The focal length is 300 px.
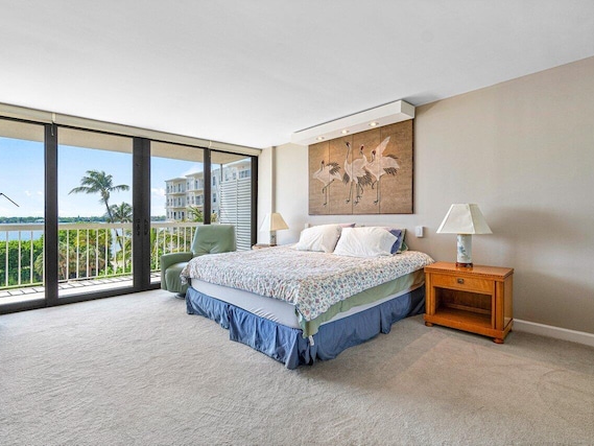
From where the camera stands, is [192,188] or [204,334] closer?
[204,334]

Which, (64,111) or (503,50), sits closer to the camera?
(503,50)

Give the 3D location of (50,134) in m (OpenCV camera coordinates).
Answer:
(-3.11, -1.12, 3.88)

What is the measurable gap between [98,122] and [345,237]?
3.58 m

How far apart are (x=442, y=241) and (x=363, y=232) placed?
0.88m

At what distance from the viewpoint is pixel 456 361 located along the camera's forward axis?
2.27 m

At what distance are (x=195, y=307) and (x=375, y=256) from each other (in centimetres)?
209

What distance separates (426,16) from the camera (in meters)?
2.00

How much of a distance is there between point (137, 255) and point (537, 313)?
492 centimetres

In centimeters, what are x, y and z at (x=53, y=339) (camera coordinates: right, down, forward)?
(-220, 106, 278)

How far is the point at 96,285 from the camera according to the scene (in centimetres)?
464

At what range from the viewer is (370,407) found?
174 cm

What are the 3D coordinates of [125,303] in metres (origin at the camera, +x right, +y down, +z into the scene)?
(-2.22, 1.04, 3.98)

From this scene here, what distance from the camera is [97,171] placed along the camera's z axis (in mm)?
4435

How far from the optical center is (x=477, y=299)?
10.3 ft

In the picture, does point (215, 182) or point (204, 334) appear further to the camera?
point (215, 182)

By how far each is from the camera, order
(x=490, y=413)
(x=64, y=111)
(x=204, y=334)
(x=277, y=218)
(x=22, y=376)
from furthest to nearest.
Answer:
(x=277, y=218), (x=64, y=111), (x=204, y=334), (x=22, y=376), (x=490, y=413)

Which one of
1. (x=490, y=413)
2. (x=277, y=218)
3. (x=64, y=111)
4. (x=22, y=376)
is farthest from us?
(x=277, y=218)

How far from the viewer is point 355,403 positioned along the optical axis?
1.79m

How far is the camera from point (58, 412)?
1.75m

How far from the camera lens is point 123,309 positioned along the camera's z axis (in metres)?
3.70

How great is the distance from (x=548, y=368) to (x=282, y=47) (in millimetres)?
3080

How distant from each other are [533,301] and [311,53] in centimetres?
300
